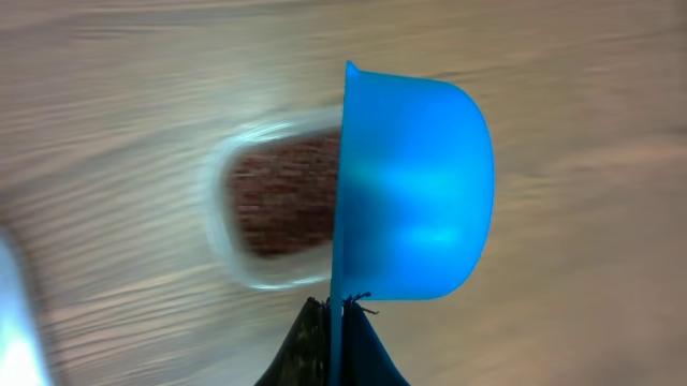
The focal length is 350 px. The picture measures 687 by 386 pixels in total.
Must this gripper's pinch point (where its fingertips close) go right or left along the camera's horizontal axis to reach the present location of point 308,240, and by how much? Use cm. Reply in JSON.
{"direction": "left", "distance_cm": 2.8}

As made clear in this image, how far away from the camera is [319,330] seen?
2.85 inches

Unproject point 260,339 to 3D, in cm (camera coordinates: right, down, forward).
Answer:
(-7.2, 13.4, 31.2)

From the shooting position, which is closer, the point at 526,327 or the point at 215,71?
the point at 215,71

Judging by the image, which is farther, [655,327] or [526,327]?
[655,327]

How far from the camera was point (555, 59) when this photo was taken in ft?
1.228

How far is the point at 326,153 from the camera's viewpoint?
0.310m

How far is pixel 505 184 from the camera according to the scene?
0.365 m

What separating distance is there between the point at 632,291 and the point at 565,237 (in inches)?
4.82

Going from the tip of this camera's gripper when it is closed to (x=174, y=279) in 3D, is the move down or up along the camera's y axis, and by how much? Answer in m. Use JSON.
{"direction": "down", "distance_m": 0.040}

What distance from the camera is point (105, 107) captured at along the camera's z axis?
0.909 feet

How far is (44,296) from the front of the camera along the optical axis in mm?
272

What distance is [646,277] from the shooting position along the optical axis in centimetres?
41.6

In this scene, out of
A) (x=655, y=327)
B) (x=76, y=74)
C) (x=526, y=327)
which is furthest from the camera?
(x=655, y=327)

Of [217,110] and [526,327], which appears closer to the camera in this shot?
[217,110]

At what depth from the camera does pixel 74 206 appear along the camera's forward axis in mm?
274

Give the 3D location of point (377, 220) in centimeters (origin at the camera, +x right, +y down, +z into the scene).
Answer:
(1.0, 0.8, 9.4)

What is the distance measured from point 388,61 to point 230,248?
225 millimetres

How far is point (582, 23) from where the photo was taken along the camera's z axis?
0.381 metres

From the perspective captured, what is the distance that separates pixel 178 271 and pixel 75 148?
127 millimetres

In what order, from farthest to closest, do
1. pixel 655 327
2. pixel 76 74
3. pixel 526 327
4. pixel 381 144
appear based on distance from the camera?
1. pixel 655 327
2. pixel 526 327
3. pixel 76 74
4. pixel 381 144

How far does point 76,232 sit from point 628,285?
575 millimetres

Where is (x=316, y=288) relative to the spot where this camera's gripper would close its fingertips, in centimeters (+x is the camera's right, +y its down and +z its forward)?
(-2.2, 5.6, 22.8)

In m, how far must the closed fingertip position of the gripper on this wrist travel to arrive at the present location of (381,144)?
0.049

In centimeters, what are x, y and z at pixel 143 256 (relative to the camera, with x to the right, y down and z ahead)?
(-16.4, 5.4, 28.7)

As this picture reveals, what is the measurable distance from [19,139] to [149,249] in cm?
12.6

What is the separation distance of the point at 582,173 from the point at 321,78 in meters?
0.308
